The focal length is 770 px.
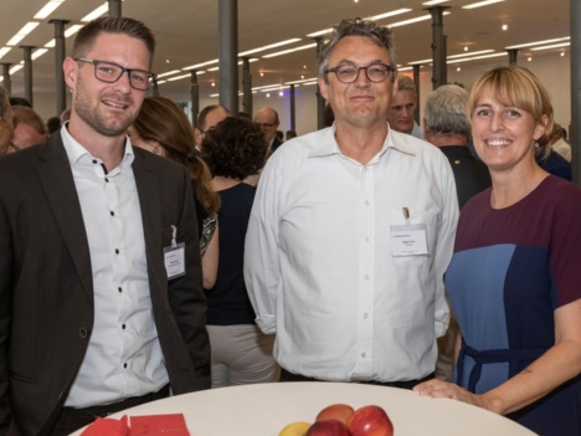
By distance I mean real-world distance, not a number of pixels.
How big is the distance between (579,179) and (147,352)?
2.36 meters

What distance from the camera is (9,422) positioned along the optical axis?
2.05 m

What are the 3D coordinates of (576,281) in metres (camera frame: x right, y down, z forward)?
(0.75, 0.17, 2.03)

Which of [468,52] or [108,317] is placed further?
[468,52]

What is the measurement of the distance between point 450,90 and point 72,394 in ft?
8.94

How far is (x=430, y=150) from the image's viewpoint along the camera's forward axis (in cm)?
263

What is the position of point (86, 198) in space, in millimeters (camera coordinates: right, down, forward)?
(-581, -56, 2204)

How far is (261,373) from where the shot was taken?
11.9 feet

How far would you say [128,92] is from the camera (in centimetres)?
221

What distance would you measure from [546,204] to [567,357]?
1.38 feet

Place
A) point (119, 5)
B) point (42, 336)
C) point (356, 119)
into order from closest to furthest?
point (42, 336) < point (356, 119) < point (119, 5)

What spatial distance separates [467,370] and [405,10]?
1455cm

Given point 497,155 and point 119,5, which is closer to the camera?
point 497,155

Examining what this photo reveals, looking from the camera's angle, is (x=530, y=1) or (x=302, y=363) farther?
(x=530, y=1)

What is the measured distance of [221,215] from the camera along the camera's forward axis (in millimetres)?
3672

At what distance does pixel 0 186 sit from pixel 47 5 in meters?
14.3

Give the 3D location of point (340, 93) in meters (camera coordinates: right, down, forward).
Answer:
(0.16, -0.39, 2.46)

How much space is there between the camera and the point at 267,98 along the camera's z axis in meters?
39.4

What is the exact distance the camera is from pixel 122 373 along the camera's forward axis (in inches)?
85.4

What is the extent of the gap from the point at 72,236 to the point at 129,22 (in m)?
0.65

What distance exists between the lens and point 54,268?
206 cm

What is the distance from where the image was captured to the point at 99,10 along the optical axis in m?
15.9

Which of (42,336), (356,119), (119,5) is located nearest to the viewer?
(42,336)
